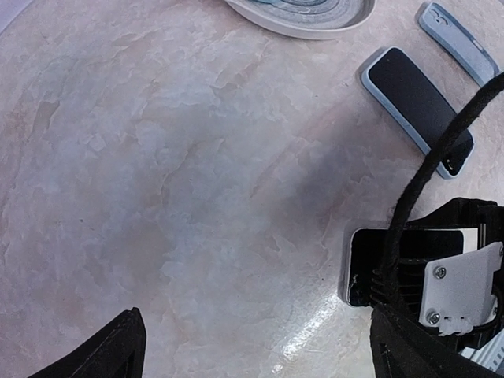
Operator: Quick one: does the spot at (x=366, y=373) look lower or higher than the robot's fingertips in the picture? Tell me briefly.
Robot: In the picture, the spot at (x=366, y=373) appears lower than the robot's fingertips.
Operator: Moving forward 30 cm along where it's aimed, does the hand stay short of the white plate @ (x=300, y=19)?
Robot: no
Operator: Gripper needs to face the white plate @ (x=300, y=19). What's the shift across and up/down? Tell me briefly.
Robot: 4.9 cm to the right and 13.6 cm up.
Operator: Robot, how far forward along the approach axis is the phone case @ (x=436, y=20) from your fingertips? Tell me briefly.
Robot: Approximately 29.9 cm.
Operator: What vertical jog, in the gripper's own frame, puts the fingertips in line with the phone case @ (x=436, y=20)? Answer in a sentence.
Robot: Move 18.0 cm up.
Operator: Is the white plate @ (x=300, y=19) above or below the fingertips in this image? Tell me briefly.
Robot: In the image, the white plate @ (x=300, y=19) is above the fingertips.
